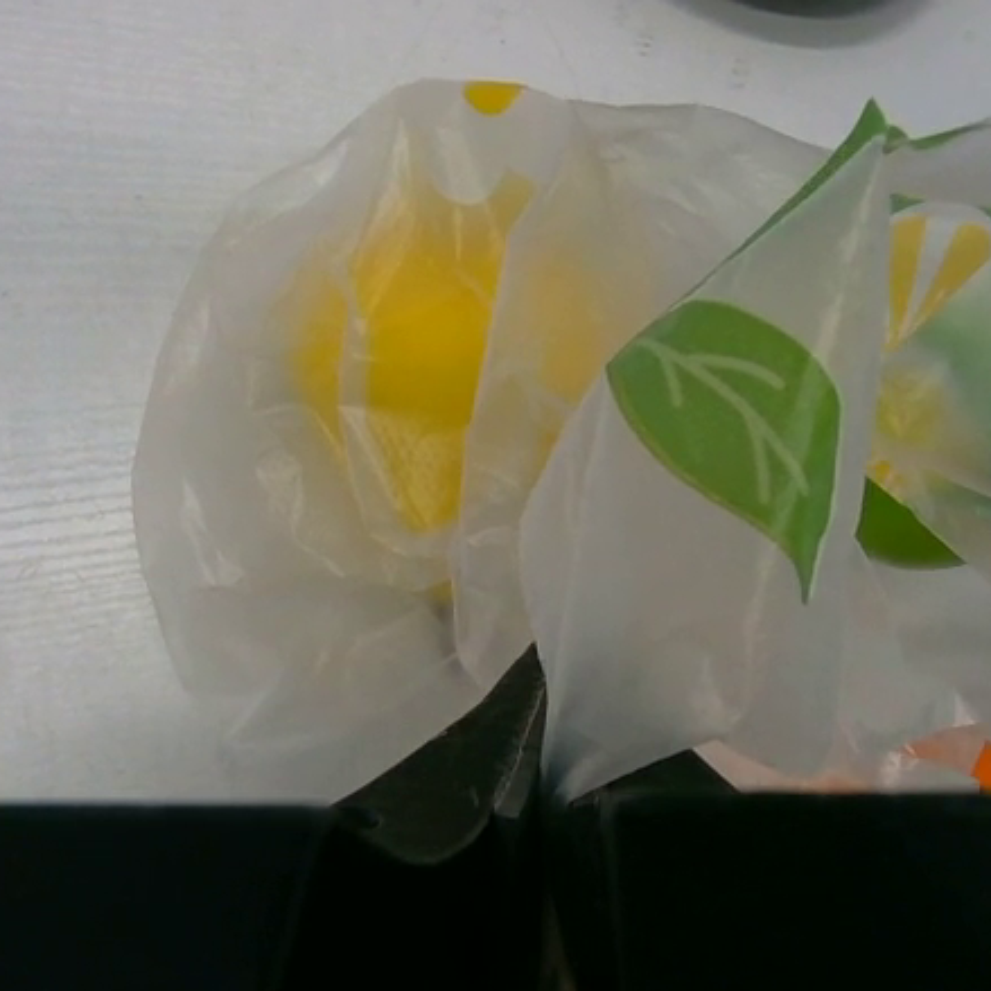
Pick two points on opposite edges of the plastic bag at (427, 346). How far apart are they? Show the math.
Real span ≈ 18.7 cm
Endpoints: (208, 708), (574, 104)
Span in the image = √((574 - 208)² + (708 - 104)²) = 706 px
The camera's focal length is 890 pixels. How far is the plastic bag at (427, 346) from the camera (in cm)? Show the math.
Distance from the camera = focal length · real span / span in the image = 890 · 18.7 / 706 = 23.6 cm
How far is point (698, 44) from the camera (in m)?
0.30
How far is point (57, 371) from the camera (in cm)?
21.2
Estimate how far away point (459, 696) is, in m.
0.22
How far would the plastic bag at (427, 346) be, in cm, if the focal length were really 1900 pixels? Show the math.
Distance from the camera = focal length · real span / span in the image = 1900 · 18.7 / 706 = 50.3 cm
